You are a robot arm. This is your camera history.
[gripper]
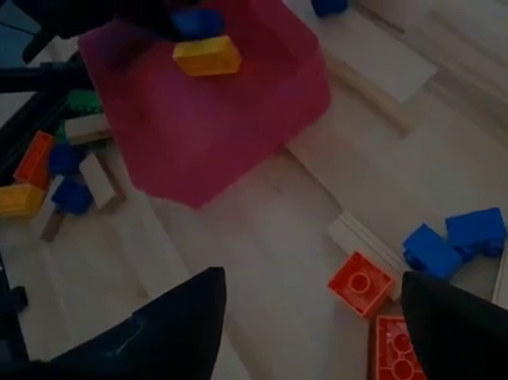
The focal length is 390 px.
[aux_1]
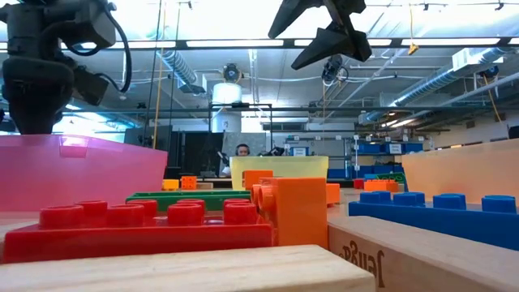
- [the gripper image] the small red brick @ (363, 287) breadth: 35mm
